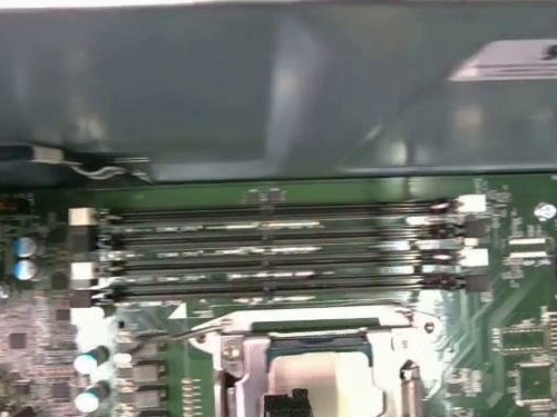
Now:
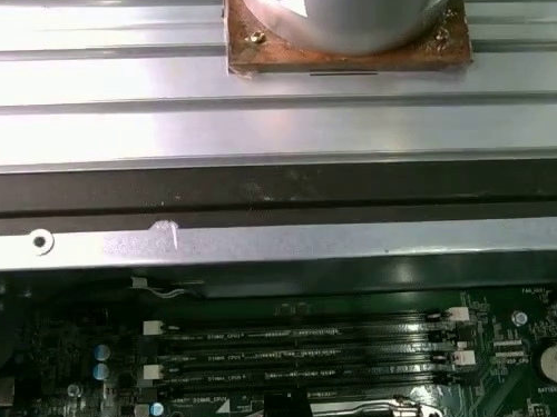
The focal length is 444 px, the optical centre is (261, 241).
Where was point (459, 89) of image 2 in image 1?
out of view
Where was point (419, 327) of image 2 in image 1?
[420, 220]
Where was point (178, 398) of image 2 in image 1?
[122, 301]
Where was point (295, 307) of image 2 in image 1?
[266, 194]
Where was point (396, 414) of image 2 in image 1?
[383, 322]
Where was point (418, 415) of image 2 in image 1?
[410, 324]
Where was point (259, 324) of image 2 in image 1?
[220, 214]
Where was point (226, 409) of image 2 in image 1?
[181, 315]
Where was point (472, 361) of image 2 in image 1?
[482, 262]
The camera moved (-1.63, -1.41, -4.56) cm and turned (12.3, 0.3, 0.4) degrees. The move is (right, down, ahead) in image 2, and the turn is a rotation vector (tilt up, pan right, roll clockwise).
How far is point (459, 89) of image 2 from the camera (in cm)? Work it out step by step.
Match in image 1: out of view, so can't triangulate
Depth by eye ~ 28.5 cm
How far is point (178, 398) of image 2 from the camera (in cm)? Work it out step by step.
Match in image 1: (122, 301)
Lens distortion: small
With the camera's turn undone = (122, 301) rotated by (-12.3, -0.3, -0.4) degrees = (113, 404)
Parallax in x = 113 - 178 = -65 px
Pixels from centre = 113 - 261 = -148 px
Depth = (focal length * move right - pixels from centre * move ahead) / parallax = (444 * (-1.63) - (-148) * (-4.56)) / (-65) = (-723.72 - 674.88) / (-65) = -1398.6 / (-65) = 21.5 cm
